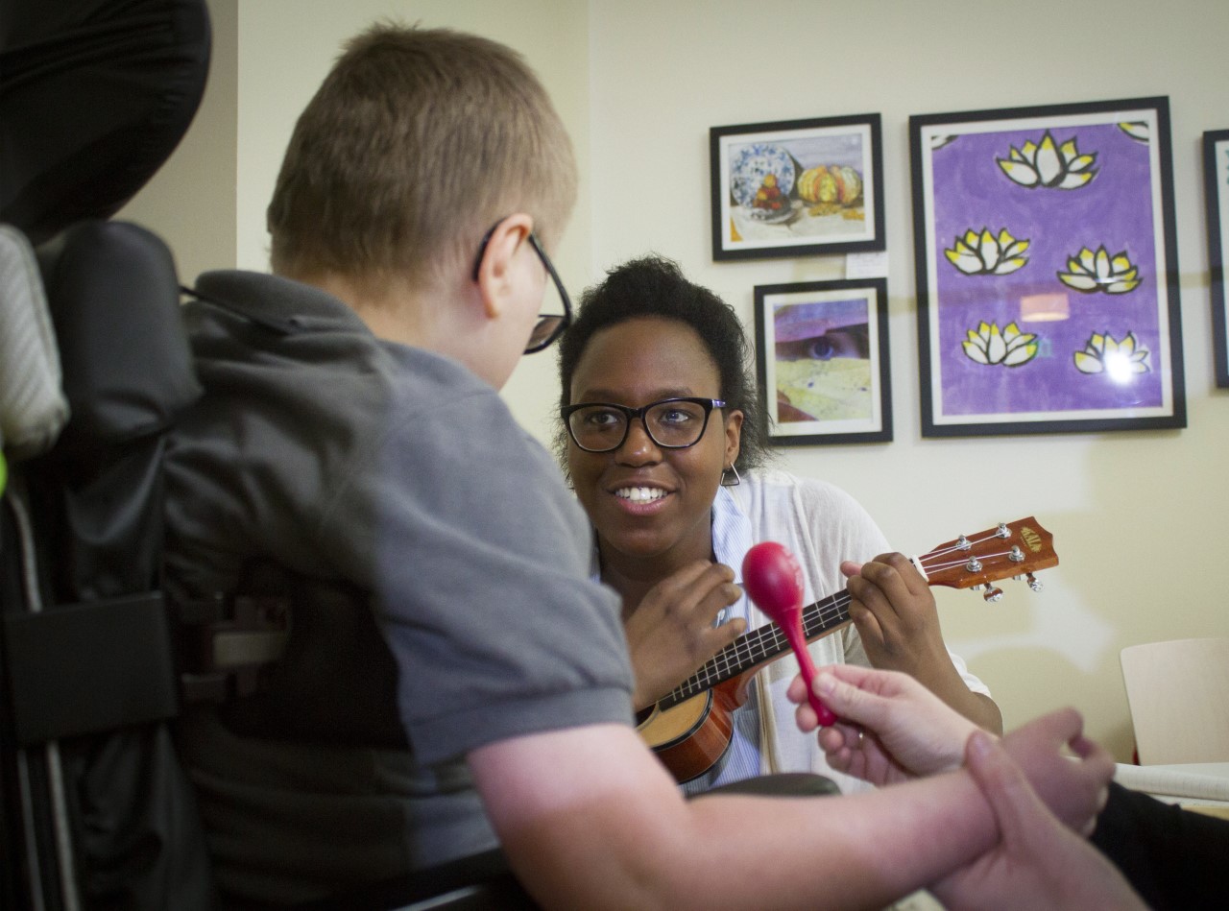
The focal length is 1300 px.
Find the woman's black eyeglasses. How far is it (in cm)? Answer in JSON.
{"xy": [653, 417], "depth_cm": 116.1}
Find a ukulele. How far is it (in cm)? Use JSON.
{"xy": [733, 668], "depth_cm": 110.2}
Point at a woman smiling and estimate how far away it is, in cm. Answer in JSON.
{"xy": [716, 508], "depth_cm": 122.2}
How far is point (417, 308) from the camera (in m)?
0.73
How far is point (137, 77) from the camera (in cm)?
66.0
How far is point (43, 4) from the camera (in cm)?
66.6
